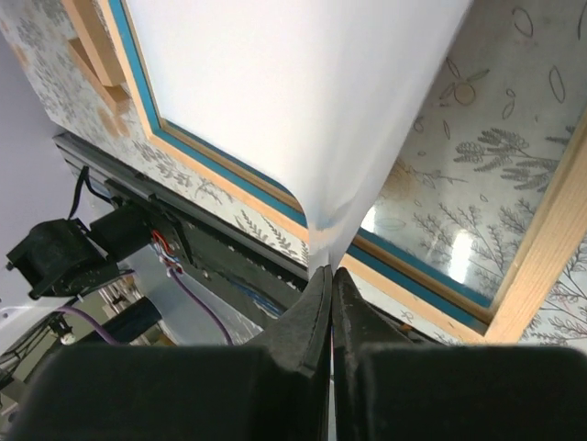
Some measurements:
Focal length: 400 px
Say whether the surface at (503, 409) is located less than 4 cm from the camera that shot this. yes
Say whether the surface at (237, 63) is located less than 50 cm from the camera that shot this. yes
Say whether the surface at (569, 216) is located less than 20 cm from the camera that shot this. yes
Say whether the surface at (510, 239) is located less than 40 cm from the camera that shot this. yes
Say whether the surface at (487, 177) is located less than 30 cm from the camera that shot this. yes
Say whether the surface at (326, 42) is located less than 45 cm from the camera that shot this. yes
